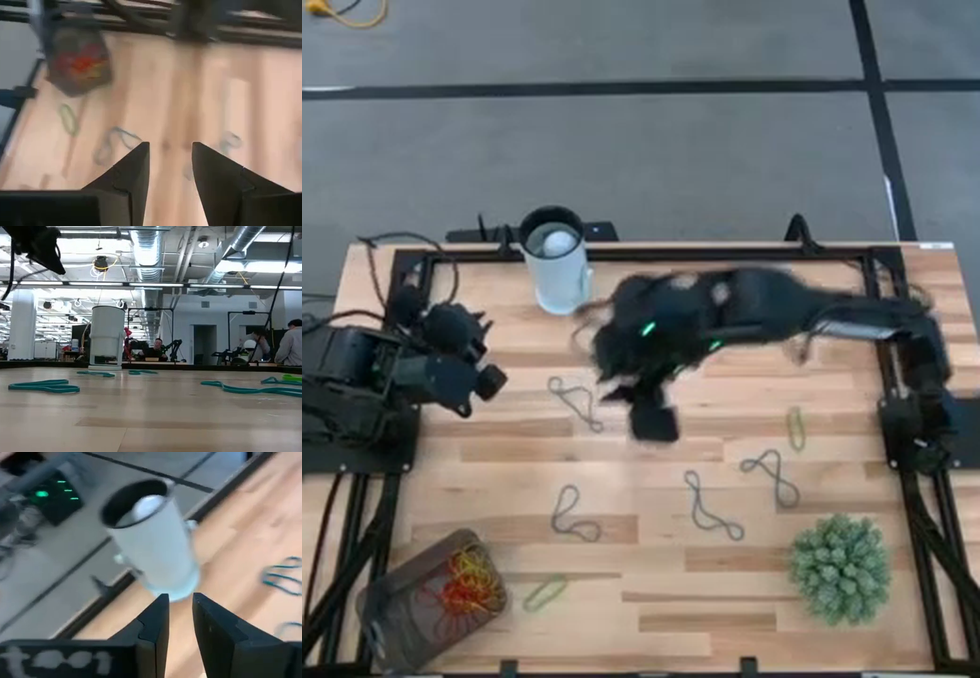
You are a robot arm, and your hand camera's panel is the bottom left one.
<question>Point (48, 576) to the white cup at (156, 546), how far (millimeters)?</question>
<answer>approx. 2087mm</answer>
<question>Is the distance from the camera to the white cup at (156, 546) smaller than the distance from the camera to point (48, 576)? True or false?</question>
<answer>true</answer>
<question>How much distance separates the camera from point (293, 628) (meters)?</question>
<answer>approx. 0.280m</answer>
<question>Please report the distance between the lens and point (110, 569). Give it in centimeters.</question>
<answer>approx. 180.8cm</answer>
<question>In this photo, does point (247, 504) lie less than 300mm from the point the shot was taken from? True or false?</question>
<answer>false</answer>
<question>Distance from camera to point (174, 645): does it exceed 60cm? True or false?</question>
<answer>false</answer>
